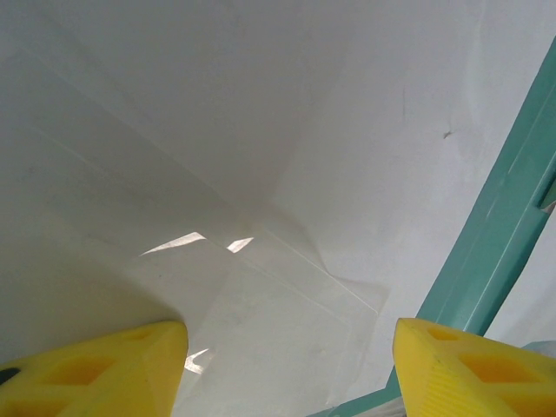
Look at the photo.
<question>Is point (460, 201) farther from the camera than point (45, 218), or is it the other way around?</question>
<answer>point (460, 201)</answer>
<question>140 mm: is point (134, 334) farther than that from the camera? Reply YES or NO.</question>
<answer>NO</answer>
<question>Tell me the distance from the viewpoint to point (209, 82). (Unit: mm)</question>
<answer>roughly 66 mm</answer>
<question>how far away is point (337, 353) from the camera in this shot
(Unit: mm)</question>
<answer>roughly 130 mm</answer>
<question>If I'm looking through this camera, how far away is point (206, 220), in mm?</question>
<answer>roughly 79 mm</answer>
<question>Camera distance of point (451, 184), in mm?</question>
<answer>roughly 113 mm</answer>
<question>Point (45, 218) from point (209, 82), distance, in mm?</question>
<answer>roughly 41 mm</answer>
